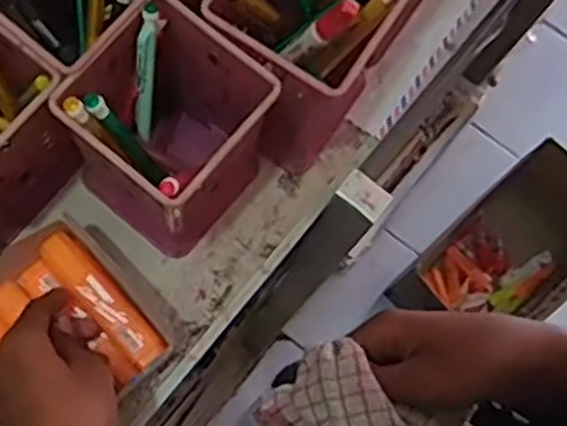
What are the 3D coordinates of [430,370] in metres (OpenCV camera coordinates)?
(0.085, 0.093, 0.471)

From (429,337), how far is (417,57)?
24.1 centimetres

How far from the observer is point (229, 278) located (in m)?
0.56

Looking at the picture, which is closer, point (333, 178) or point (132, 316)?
point (132, 316)

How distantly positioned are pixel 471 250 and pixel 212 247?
110.6 cm

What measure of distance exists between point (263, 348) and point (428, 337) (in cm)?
96.0

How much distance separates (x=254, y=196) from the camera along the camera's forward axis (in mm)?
583

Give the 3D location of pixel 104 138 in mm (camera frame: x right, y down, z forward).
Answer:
(-104, -43, 451)

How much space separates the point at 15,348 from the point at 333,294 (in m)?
1.20

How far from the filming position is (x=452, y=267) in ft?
5.07

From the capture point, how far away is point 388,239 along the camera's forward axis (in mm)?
1602

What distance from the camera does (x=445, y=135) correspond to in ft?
5.08

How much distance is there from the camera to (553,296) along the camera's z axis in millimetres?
1404

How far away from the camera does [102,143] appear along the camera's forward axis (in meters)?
0.45

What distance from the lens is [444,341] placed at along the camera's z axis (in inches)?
18.95

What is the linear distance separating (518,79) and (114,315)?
1.35m

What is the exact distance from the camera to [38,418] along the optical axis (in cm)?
40.6

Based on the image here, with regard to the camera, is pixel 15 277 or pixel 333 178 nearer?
pixel 15 277

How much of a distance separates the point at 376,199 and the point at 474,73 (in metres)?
1.05

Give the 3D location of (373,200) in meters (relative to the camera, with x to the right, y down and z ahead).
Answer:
(0.060, -0.008, 0.557)
